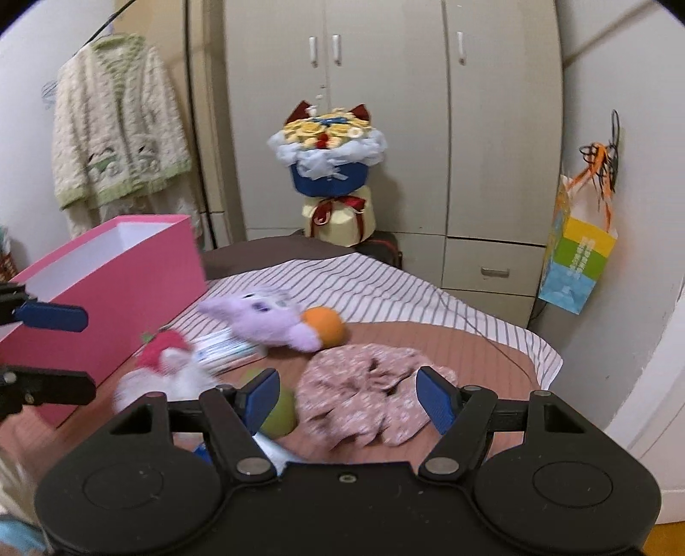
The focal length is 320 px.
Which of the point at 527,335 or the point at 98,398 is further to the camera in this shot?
the point at 527,335

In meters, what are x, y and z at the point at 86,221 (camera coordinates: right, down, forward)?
(-0.926, -0.289, 0.827)

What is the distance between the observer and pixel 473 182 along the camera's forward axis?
0.857 metres

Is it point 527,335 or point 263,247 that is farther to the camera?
point 263,247

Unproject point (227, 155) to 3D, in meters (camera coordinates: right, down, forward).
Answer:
(-0.497, -0.611, 1.163)

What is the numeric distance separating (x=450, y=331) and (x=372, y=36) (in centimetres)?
87.8

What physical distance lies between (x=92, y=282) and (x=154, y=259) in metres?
0.088

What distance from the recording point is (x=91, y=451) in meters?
0.048

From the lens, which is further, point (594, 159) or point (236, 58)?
point (236, 58)

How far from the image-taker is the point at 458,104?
2.439 ft

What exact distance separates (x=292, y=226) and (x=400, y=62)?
656 millimetres

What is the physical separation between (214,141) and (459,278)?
1075 millimetres

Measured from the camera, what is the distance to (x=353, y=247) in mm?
861

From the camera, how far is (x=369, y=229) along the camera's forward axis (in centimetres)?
86.3

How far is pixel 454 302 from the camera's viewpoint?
1.366 feet

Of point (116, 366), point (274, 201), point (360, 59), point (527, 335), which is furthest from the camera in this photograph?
point (274, 201)

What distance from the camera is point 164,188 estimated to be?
3.463ft

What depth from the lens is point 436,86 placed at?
2.394 feet

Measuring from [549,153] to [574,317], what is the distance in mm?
492

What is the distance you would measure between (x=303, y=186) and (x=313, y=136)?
129 millimetres

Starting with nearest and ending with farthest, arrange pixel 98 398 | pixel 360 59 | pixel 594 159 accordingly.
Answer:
pixel 98 398 → pixel 594 159 → pixel 360 59

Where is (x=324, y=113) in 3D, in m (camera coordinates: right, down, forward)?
(-0.059, -0.510, 0.752)

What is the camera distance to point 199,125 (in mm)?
1050
